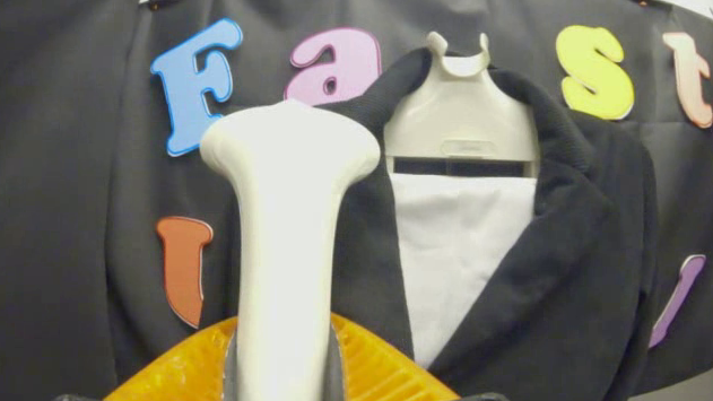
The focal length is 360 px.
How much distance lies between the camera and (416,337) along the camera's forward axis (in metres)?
0.262

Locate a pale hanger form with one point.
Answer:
[460, 118]

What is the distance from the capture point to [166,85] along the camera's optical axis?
0.762 m

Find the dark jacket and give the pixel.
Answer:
(572, 270)

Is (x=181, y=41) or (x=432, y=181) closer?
(x=432, y=181)

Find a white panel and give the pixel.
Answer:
(458, 256)

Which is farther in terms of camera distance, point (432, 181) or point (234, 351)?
point (432, 181)

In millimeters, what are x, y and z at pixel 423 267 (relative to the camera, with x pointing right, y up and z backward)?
(52, -58, -269)

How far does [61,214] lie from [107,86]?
14.88 inches

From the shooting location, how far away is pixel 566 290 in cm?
23.8

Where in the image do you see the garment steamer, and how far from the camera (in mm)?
[286,270], 122 mm

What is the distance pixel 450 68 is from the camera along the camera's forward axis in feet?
0.950

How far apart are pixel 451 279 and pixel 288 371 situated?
7.32 inches

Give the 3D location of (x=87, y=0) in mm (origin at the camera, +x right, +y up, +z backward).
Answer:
(-638, 566, -574)

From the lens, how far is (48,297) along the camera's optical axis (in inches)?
20.49

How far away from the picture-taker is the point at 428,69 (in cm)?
30.2

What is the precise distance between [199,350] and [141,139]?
2.659ft

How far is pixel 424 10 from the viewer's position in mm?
696

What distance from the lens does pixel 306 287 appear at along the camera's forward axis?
0.400ft

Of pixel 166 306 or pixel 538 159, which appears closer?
pixel 538 159

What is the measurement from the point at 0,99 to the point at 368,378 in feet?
2.582
